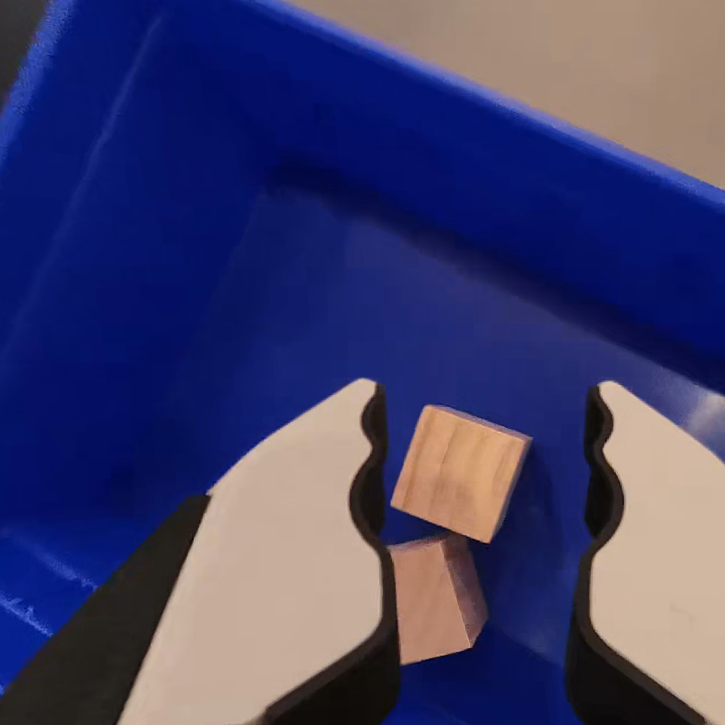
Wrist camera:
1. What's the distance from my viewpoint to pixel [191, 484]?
about 295 mm
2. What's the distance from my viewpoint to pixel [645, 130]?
about 237 mm
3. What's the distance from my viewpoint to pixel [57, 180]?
about 226 mm
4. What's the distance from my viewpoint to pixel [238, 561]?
about 84 mm
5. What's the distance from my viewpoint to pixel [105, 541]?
about 280 mm
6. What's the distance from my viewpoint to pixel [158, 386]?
about 298 mm
